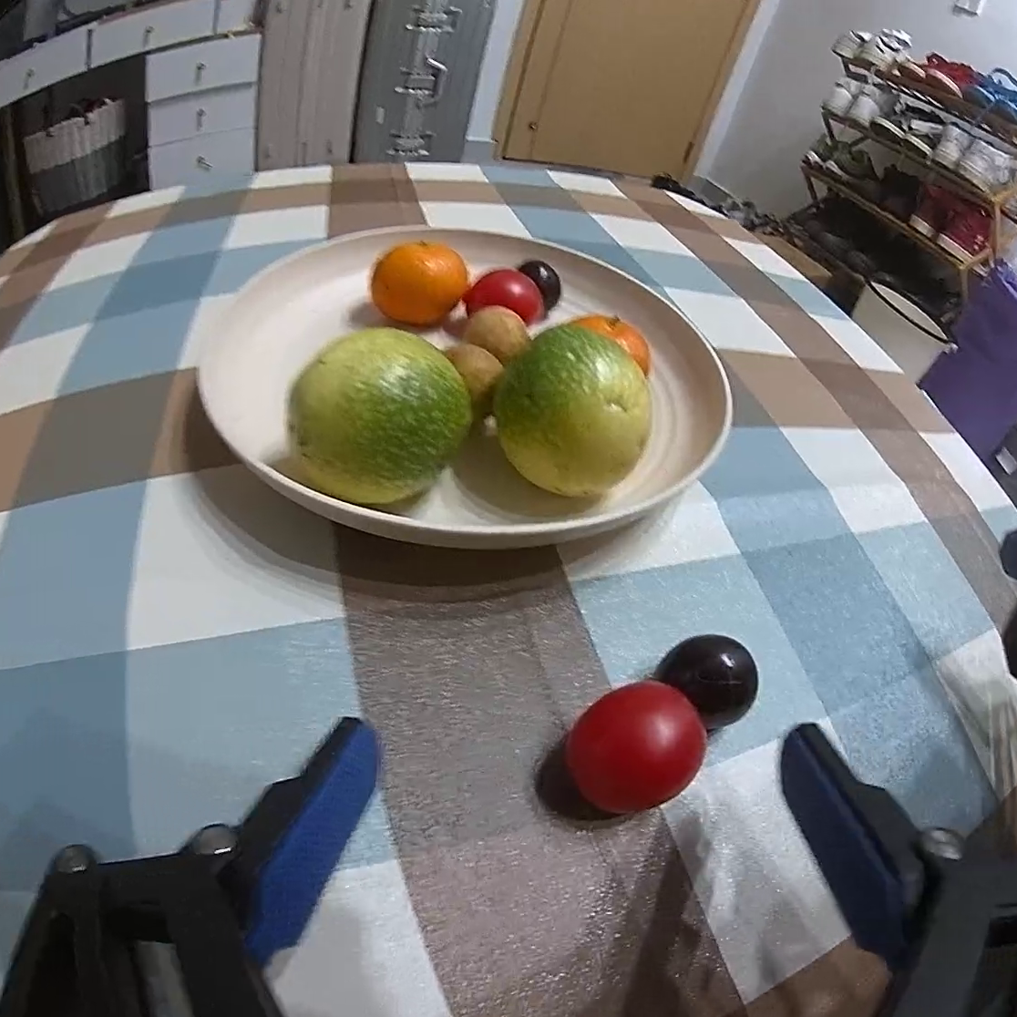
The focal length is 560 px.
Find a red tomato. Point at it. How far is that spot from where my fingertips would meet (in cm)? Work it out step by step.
Where the fingertips would meet: at (577, 717), depth ≈ 13.1 cm
Red tomato: at (636, 746), depth ≈ 11.5 cm
Ahead = object depth − fingertip depth = 11.5 − 13.1 = -1.6 cm
Right of the fingertips ≈ 1.3 cm
Down from the fingertips ≈ 0.2 cm
Distance = √(ahead² + right² + down²) = √((-1.6)² + 1.3² + 0.2²) = 2.1 cm
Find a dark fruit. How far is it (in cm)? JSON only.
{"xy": [707, 668], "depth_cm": 13.5}
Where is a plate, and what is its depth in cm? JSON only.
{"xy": [307, 298], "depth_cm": 20.0}
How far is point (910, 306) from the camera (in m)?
1.077
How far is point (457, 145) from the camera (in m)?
1.308
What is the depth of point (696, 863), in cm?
12.6
